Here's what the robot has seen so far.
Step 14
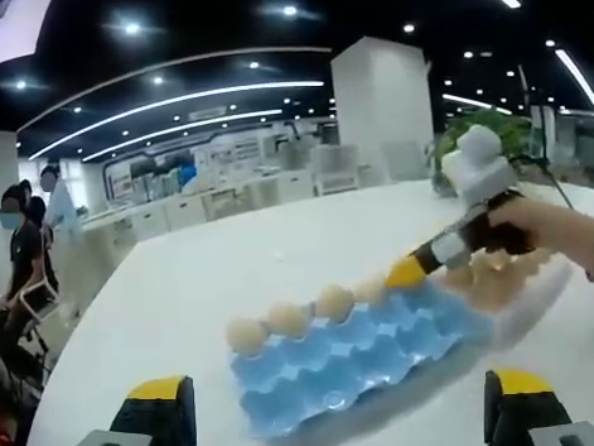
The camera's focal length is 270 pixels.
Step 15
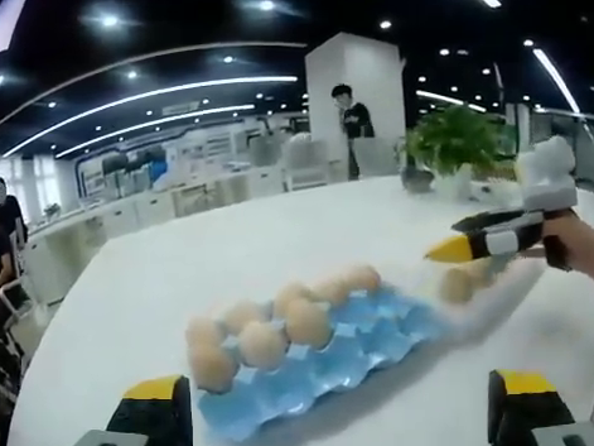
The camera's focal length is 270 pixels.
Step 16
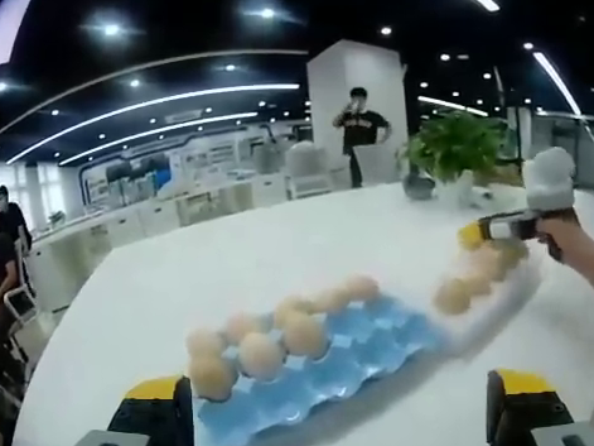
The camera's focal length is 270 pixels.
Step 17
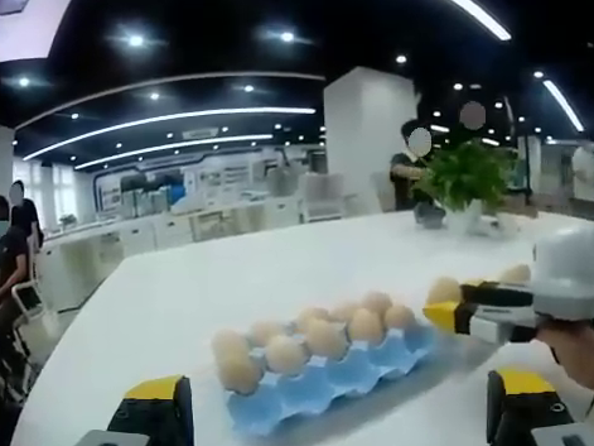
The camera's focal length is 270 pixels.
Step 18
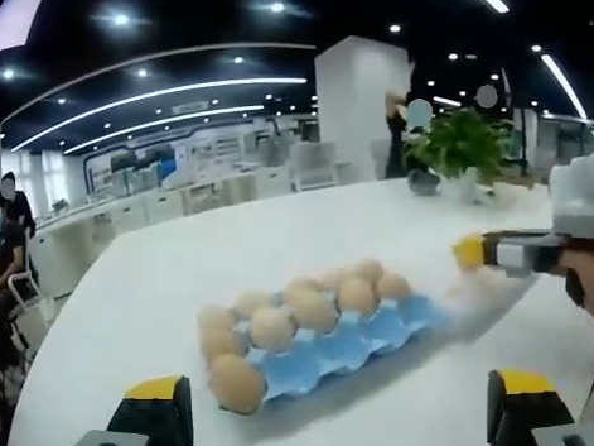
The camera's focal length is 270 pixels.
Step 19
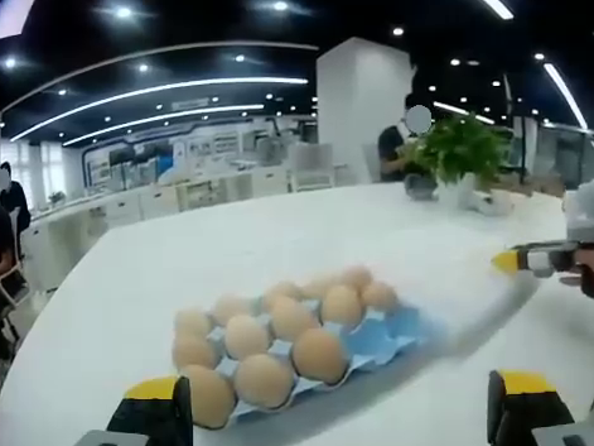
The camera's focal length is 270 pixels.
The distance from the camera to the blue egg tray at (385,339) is 0.2m.
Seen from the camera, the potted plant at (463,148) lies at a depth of 0.7m.
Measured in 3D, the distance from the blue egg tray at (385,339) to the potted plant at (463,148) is 0.7m.
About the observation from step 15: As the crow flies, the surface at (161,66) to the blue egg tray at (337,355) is 4.8m.
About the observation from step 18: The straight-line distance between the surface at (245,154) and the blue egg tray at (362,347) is 5.6m.
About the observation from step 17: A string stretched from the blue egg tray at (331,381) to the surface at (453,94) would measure 5.2m.
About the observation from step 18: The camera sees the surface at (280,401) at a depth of 0.2m.
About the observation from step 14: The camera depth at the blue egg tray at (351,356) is 0.2m.
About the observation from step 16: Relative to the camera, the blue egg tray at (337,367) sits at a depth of 0.2m.
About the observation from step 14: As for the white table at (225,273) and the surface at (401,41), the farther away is the surface at (401,41).
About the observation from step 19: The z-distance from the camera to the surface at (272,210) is 0.9m.
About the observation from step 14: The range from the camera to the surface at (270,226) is 0.8m.
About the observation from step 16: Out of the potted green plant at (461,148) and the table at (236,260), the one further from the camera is the potted green plant.
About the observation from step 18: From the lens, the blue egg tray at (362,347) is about 0.2m away.
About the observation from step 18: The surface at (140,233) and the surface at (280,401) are 0.9m apart.
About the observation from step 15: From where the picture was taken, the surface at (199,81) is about 4.2m away.
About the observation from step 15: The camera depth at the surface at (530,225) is 0.2m.
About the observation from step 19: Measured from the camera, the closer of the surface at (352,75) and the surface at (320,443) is the surface at (320,443).
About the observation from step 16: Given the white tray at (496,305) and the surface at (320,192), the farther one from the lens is the surface at (320,192).
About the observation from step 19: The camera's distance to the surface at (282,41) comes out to 3.4m.
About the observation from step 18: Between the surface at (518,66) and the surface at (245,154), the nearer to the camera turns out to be the surface at (518,66).
